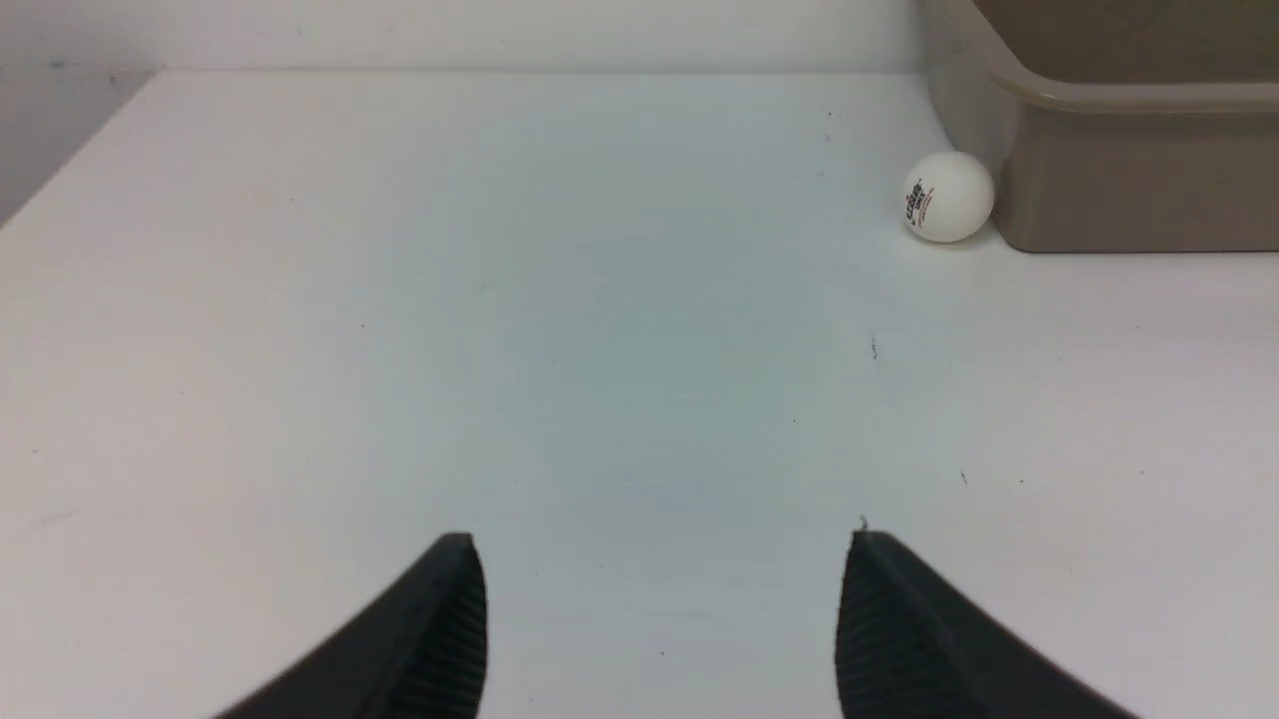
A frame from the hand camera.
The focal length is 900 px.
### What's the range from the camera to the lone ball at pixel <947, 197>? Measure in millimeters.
390 millimeters

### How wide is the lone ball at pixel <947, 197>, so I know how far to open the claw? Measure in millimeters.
38 millimeters

